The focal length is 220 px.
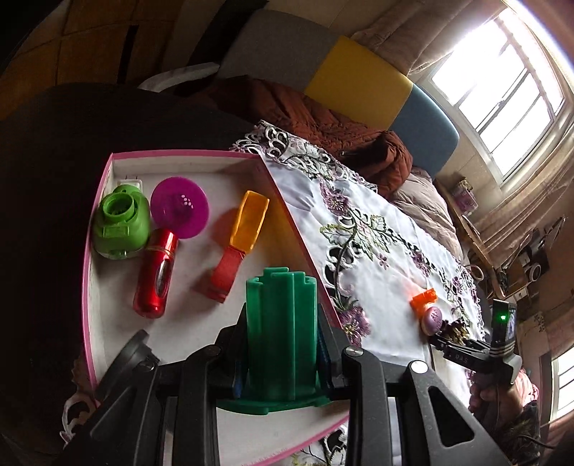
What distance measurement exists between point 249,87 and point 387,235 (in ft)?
2.012

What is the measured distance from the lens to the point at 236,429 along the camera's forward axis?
0.392 ft

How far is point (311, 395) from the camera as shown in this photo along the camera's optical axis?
7.7cm

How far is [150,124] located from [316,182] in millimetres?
292

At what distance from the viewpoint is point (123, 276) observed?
14.4 cm

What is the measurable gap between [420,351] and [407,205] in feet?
1.652

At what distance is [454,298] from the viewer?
40.5 centimetres

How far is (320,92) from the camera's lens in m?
0.696

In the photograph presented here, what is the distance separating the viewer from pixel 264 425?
0.129 m

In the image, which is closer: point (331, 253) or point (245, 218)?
point (245, 218)

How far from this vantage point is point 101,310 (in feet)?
0.402

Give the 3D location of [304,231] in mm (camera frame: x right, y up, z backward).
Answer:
(26, 23, -263)

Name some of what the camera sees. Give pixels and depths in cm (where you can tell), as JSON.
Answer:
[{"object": "pink tray", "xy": [94, 258], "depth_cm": 13.0}, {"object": "green ribbed block", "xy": [282, 323], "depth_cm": 8.1}, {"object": "bright window", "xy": [502, 90]}, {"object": "magenta funnel", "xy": [179, 207], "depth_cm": 17.2}, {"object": "red bottle", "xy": [156, 272], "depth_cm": 14.0}, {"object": "green cap", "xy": [122, 224], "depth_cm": 13.3}]

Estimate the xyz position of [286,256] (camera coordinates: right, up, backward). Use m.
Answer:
(0.004, -0.006, -0.220)

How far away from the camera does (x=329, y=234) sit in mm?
294

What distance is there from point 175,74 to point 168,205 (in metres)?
0.605

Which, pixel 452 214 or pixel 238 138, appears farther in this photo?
pixel 452 214
